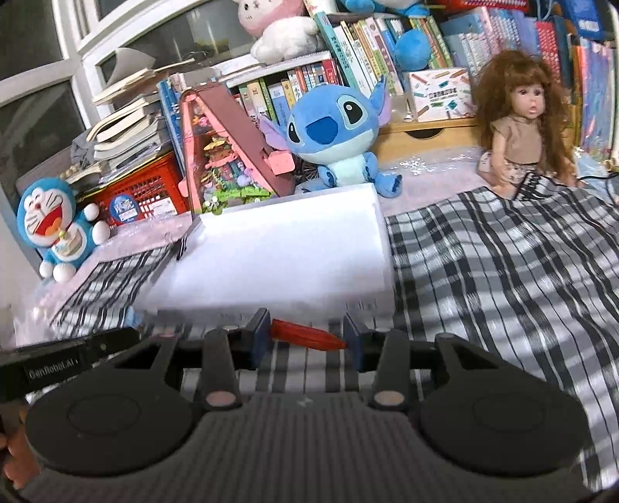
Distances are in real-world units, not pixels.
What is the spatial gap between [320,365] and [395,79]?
51.3 cm

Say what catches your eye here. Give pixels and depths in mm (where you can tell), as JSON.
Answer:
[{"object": "white box", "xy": [383, 248], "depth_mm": 303}, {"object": "Doraemon plush", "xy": [54, 224]}]

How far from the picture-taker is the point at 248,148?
0.433 metres

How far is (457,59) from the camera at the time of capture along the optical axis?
1.350 feet

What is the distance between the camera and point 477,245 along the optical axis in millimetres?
278

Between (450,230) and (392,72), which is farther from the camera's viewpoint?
(392,72)

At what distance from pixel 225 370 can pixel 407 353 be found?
0.051m

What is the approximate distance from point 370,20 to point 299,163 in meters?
0.326

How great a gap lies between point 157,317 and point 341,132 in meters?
0.341

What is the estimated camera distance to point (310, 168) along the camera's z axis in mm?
549

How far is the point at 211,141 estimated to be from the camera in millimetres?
443

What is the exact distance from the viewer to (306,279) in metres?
0.321

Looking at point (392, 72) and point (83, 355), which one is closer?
point (83, 355)

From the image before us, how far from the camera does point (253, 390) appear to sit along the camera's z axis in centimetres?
22.1

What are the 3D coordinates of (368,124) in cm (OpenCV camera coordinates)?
(9.0, -17.8, 38.6)

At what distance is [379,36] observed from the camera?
428 millimetres

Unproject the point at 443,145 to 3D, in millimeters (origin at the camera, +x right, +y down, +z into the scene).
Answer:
(253, -188, 468)
